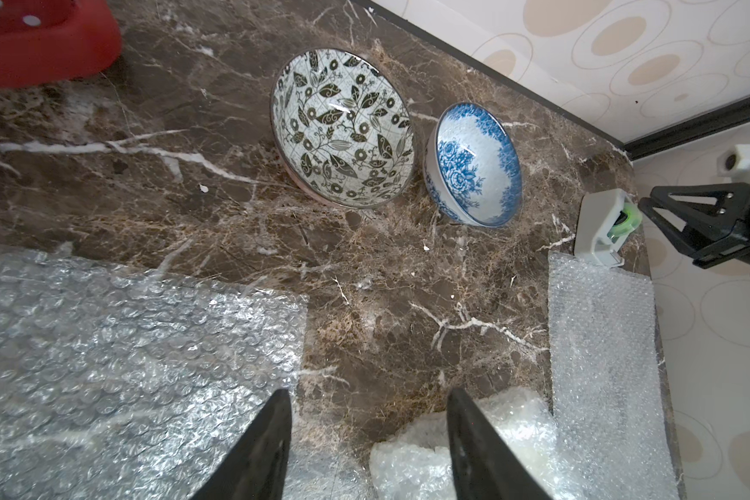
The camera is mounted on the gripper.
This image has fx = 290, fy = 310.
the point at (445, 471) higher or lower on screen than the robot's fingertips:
Lower.
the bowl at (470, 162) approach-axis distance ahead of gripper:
26.7 cm.
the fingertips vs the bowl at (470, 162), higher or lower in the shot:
Lower.
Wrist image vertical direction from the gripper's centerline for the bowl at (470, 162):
Up.
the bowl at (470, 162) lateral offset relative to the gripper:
Right by 11.7 cm.
